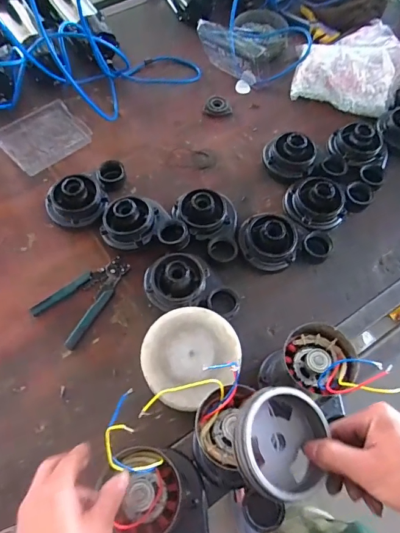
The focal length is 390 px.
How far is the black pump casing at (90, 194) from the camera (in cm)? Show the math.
Edge pixels: (45, 207), (125, 177)
True span across the view ≈ 16.5 cm
Span in pixels = √((125 − 45)² + (207 − 177)²) = 85 px
Depth = focal length × true span ÷ span in pixels = 390 × 16.5 ÷ 85 = 75.7 cm
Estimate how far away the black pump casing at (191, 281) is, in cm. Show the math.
Edge pixels: (143, 288), (240, 299)
True span across the view ≈ 16.8 cm
Span in pixels = √((240 − 143)² + (299 − 288)²) = 98 px
Depth = focal length × true span ÷ span in pixels = 390 × 16.8 ÷ 98 = 66.9 cm
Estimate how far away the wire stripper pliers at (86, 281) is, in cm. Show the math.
Edge pixels: (30, 312), (129, 265)
True span across the view ≈ 19.3 cm
Span in pixels = √((129 − 30)² + (312 − 265)²) = 110 px
Depth = focal length × true span ÷ span in pixels = 390 × 19.3 ÷ 110 = 68.4 cm
